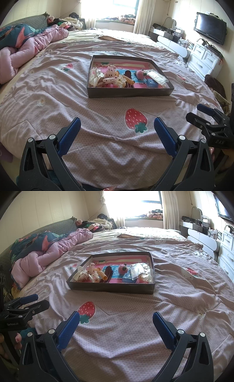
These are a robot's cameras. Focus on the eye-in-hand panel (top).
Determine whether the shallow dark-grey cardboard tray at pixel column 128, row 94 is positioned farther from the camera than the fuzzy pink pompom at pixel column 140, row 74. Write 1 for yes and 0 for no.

0

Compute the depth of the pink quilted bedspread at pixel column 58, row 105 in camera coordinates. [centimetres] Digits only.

19.8

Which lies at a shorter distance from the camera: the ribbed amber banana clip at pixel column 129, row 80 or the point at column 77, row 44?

ribbed amber banana clip at pixel column 129, row 80

